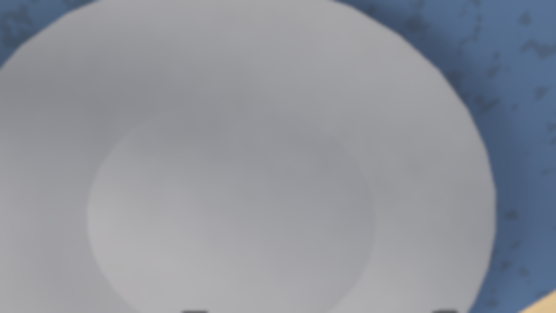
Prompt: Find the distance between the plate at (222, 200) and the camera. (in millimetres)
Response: Approximately 270 mm

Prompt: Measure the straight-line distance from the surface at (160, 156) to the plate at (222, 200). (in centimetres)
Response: Approximately 3.6 cm

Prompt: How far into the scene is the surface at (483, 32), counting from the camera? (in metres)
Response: Approximately 0.241 m

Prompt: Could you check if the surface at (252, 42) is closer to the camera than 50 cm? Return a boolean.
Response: True

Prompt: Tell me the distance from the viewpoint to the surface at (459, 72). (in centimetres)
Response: Approximately 24.9 cm

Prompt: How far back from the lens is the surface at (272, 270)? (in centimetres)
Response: Approximately 28.9 cm

